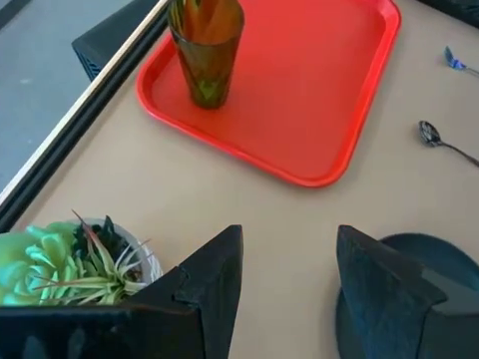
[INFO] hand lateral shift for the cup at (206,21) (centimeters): 8.4 left
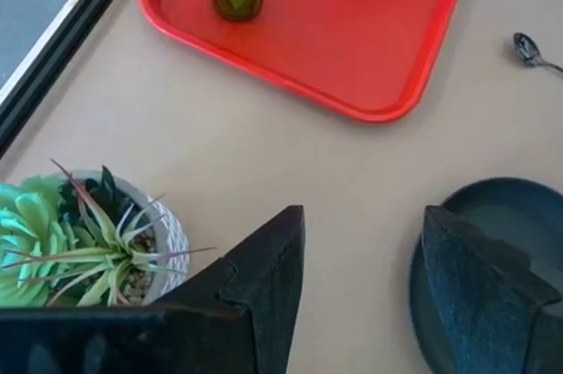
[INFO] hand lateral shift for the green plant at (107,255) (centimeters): 15.1 left
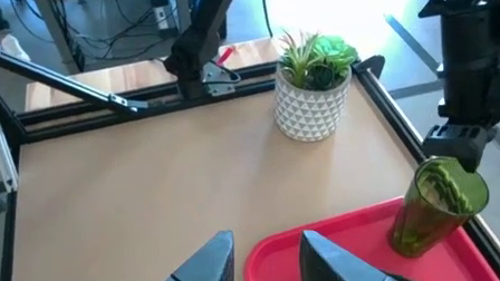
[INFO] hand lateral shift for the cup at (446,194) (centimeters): 25.4 right
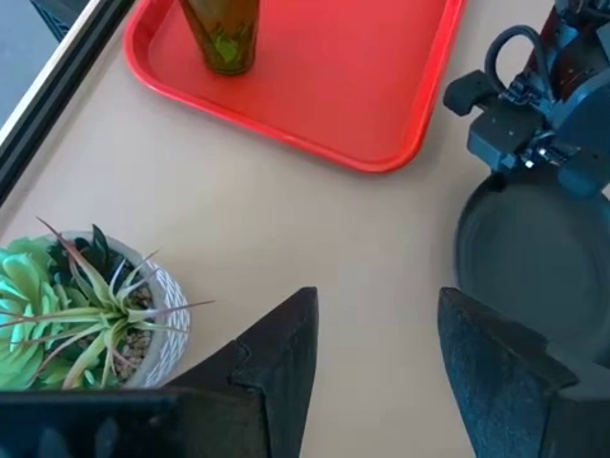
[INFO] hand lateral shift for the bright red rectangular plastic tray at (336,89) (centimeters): 1.8 left
